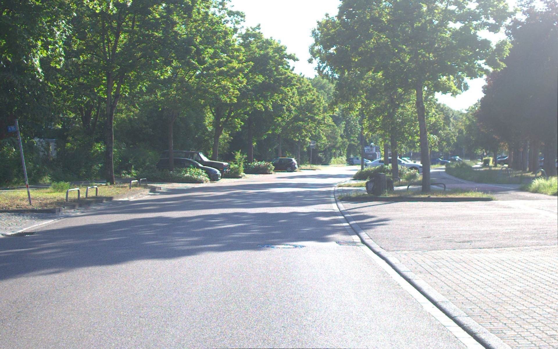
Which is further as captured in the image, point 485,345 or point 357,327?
point 357,327

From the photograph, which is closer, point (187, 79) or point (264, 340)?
point (264, 340)

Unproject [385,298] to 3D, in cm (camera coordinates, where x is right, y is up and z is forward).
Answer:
(121, -141, 1109)

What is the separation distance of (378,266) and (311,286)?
276cm

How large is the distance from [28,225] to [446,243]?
1035 cm

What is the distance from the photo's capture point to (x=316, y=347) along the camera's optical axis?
26.6 feet

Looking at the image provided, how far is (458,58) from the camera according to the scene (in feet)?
111

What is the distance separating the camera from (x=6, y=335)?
8.49 metres

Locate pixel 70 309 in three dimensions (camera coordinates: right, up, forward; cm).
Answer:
(-205, -137, 990)

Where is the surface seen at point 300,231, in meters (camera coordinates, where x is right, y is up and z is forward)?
(0.50, -1.30, 21.51)

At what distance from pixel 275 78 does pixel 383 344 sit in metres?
65.7

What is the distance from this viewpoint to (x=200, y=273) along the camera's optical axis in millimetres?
13168

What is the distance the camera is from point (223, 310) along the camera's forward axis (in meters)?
9.97

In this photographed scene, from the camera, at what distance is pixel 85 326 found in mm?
8944

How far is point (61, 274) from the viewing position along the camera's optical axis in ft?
43.0

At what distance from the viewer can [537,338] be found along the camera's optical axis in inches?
339

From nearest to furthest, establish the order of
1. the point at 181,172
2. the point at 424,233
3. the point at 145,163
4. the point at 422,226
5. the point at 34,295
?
the point at 34,295
the point at 424,233
the point at 422,226
the point at 181,172
the point at 145,163

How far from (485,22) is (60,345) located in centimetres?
3086

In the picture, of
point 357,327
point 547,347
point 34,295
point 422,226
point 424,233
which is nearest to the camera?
point 547,347

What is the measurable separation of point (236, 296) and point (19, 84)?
101 ft

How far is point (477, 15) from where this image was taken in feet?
112

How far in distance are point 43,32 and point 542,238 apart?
15.5 meters
